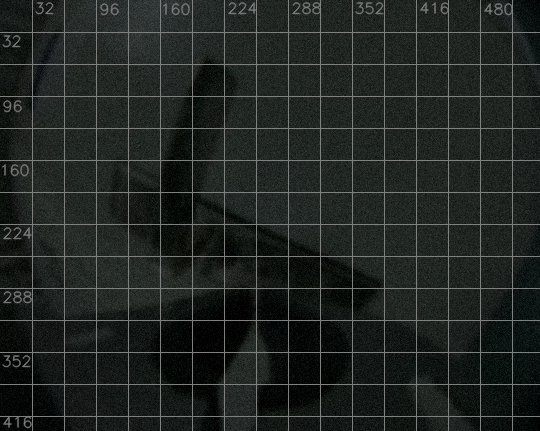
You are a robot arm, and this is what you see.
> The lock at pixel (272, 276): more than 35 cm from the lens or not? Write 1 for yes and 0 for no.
0
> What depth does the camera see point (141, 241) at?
approx. 14.2 cm
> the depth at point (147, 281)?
approx. 15.6 cm
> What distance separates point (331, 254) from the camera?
approx. 14.1 cm
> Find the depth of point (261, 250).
approx. 13.5 cm
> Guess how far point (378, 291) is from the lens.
approx. 15.3 cm
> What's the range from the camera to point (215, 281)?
approx. 15.0 cm
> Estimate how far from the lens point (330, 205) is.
approx. 12.7 cm
